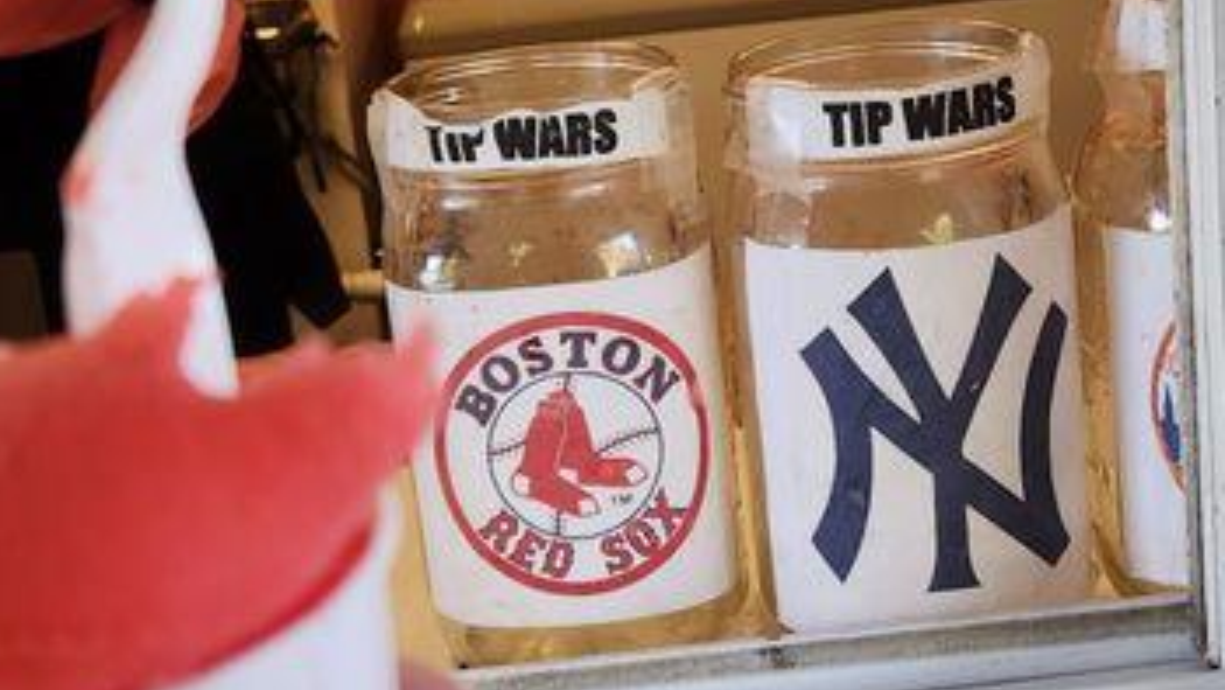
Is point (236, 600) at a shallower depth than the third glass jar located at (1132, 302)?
yep
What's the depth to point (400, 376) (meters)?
Estimated at 0.965 meters.
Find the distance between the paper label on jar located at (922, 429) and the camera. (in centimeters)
That's 139.0 centimeters.
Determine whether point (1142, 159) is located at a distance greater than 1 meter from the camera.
yep
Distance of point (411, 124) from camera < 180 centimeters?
yep
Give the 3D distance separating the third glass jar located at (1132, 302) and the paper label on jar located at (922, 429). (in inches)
About 4.0 inches.
